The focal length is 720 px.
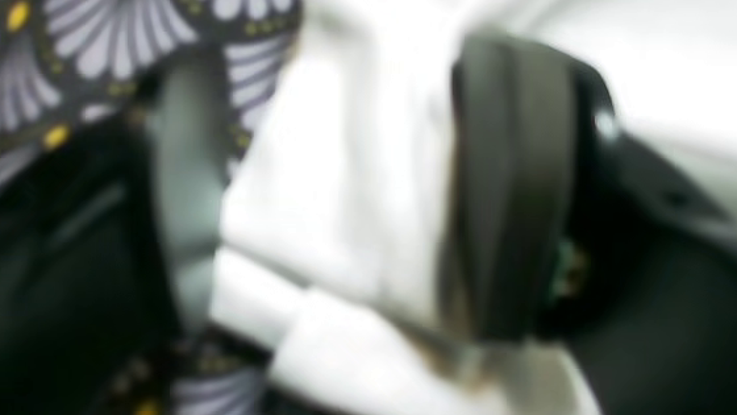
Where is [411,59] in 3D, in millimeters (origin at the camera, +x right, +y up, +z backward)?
(7, 23, -112)

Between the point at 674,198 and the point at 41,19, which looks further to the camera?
the point at 41,19

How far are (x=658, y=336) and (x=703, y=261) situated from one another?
0.011 meters

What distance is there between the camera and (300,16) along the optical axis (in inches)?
4.95

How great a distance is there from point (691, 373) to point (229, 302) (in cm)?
6.8

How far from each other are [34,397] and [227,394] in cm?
5.8

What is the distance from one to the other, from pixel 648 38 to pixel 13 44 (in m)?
0.113

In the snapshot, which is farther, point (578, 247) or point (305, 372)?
point (305, 372)

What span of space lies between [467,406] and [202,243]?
4.8cm

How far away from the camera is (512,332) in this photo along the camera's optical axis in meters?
0.094

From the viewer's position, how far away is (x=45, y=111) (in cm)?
13.0

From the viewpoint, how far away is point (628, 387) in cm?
8.3

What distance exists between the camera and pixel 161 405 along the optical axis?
128 mm

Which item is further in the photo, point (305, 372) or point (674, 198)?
point (305, 372)

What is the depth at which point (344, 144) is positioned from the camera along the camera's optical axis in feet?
0.368

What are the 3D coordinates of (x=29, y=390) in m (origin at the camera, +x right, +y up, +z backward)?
(-0.032, -0.017, -0.070)

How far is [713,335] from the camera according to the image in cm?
7.1

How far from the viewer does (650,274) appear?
0.254ft

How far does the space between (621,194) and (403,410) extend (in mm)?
54

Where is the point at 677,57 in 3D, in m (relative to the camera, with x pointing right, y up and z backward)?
(0.048, 0.023, -0.110)

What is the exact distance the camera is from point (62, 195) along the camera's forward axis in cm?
7.5
